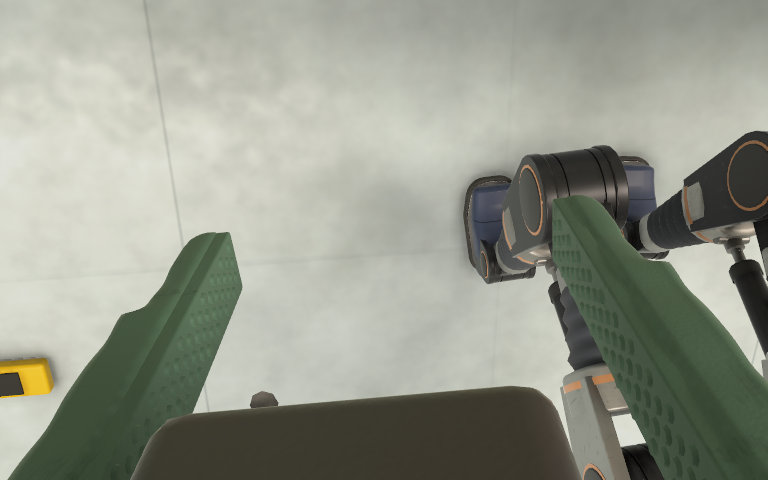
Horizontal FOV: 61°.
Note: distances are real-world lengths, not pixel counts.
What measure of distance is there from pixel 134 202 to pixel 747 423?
3.850 feet

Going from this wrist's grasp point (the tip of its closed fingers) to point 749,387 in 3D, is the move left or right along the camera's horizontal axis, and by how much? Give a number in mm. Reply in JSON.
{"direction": "right", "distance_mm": 49}

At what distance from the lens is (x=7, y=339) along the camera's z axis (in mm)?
1226

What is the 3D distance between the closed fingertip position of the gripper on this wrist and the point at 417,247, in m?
1.090

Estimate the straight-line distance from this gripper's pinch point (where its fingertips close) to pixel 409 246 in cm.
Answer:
108.6

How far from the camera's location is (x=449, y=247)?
1.266 metres

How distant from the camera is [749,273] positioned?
896mm

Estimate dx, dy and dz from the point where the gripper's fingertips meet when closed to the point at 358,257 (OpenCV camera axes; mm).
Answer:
(-51, 32, 1081)

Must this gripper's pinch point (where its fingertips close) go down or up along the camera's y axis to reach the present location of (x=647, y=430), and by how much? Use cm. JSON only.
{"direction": "down", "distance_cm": 3.0}

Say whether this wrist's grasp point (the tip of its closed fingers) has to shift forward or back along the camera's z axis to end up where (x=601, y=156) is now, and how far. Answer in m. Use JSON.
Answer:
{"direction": "forward", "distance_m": 0.619}

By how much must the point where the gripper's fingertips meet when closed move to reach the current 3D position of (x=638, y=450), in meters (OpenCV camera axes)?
(0.269, 0.223, 0.530)

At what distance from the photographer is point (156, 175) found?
1.136 m

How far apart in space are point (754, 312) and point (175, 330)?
923mm

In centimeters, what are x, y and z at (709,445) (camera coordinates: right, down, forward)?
(4.2, 2.6, 8.5)

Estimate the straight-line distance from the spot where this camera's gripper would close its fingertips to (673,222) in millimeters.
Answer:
966

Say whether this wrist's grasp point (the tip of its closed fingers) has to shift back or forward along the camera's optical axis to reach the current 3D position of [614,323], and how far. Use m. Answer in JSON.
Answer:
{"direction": "back", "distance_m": 0.051}

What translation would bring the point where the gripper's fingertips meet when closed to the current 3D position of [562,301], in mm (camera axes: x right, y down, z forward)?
(213, 73, 624)

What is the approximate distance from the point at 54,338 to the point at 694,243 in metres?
1.141

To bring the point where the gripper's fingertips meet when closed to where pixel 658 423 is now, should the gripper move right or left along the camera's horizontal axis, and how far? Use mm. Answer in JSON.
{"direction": "right", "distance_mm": 40}

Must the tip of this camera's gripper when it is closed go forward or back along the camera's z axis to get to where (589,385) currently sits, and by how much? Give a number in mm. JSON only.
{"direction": "forward", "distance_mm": 529}
